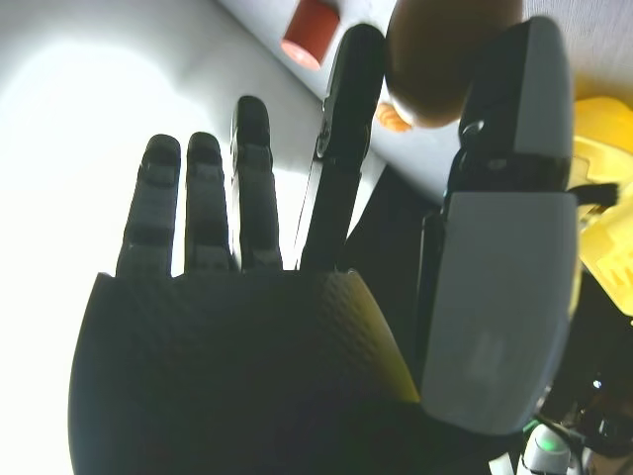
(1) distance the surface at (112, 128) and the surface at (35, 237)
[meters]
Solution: 0.118
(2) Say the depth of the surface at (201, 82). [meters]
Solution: 0.311
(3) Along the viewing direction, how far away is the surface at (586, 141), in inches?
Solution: 5.3
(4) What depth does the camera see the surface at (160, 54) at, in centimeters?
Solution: 28.0
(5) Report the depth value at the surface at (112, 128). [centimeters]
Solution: 27.6
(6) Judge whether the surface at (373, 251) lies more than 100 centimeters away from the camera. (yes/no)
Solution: no
